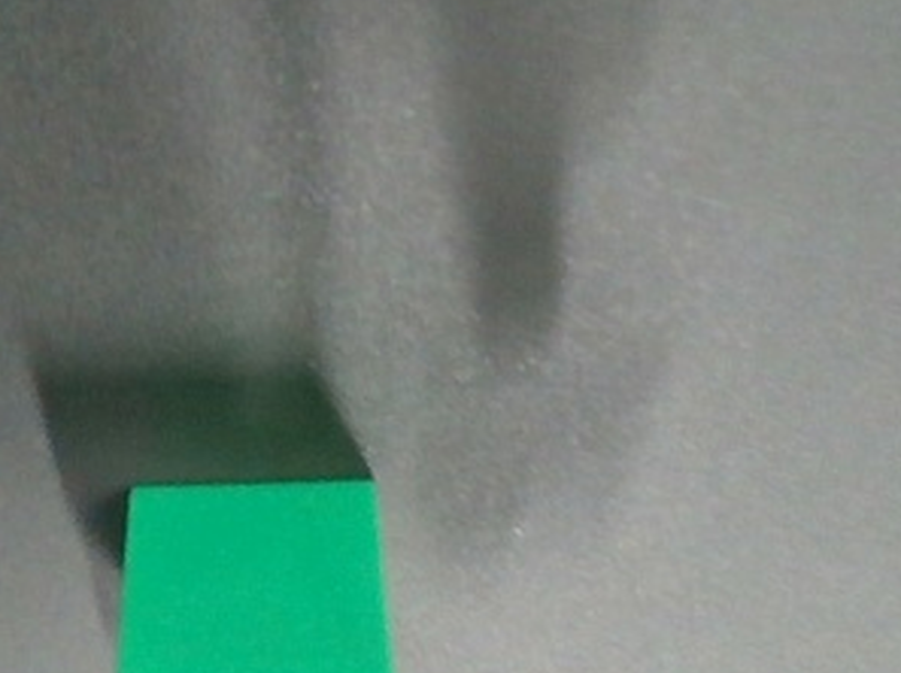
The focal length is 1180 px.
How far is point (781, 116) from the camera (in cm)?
12.7
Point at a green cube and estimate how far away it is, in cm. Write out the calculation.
Location: (256, 647)
Edge pixels: (120, 655), (390, 646)
Apparent span = √((390 - 120)² + (655 - 646)²) = 270 px
Actual span ≈ 3.5 cm
Depth = focal length × actual span / apparent span = 1180 × 3.5 / 270 = 15.3 cm
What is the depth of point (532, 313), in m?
0.146
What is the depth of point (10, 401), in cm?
15.3
